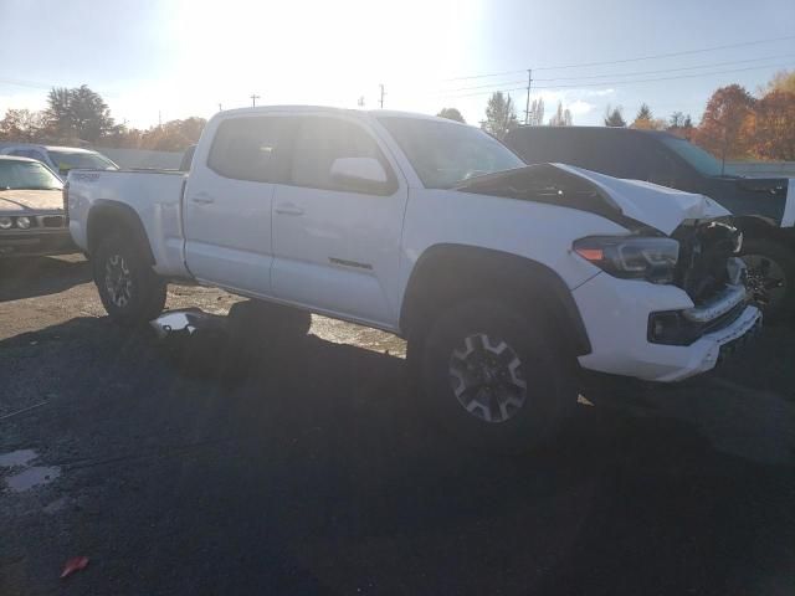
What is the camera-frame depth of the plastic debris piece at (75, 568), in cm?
252.0
